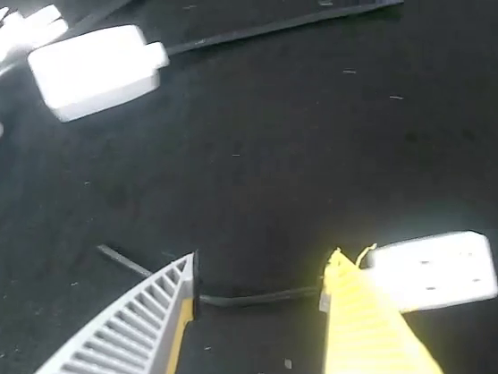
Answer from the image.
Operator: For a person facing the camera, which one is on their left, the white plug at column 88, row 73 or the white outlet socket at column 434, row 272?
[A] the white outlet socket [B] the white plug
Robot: [A]
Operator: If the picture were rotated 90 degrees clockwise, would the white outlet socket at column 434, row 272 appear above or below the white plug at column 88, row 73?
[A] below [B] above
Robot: [A]
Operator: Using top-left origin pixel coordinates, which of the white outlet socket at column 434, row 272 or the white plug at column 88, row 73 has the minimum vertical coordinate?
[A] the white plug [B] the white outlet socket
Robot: [A]
